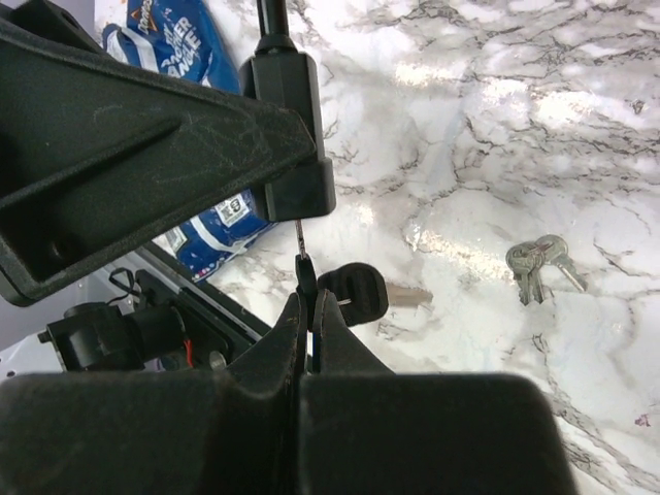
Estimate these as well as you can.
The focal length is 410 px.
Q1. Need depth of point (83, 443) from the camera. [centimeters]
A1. I'd estimate 3.1 centimeters.

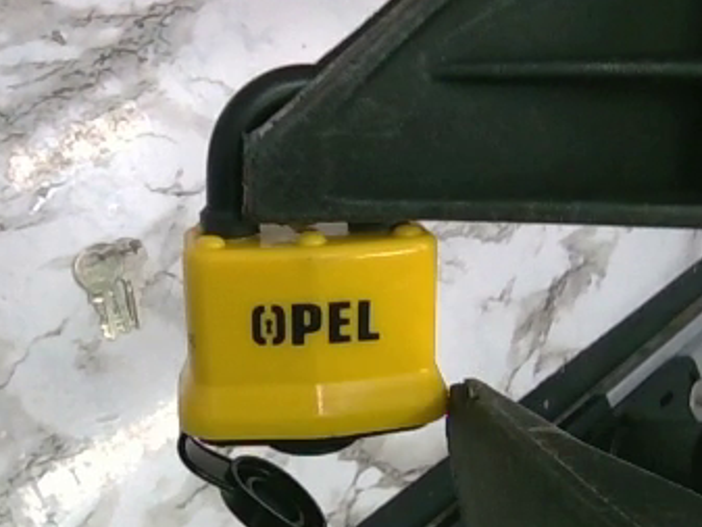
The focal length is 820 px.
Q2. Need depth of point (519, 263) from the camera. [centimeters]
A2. I'd estimate 51.6 centimeters.

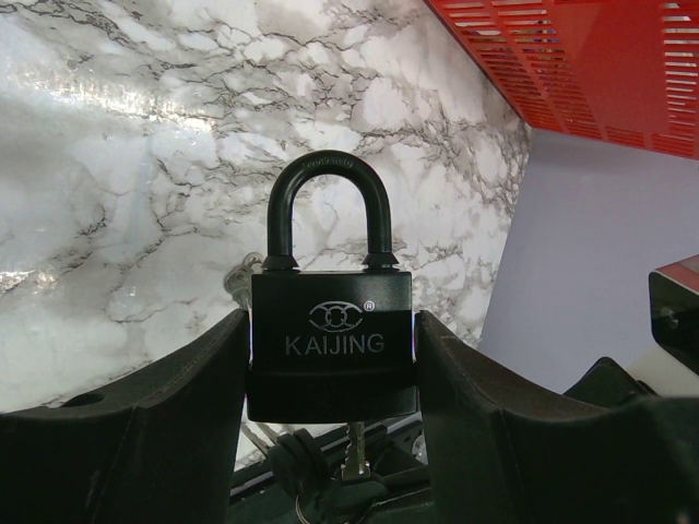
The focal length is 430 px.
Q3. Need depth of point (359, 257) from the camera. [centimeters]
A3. I'd estimate 41.6 centimeters.

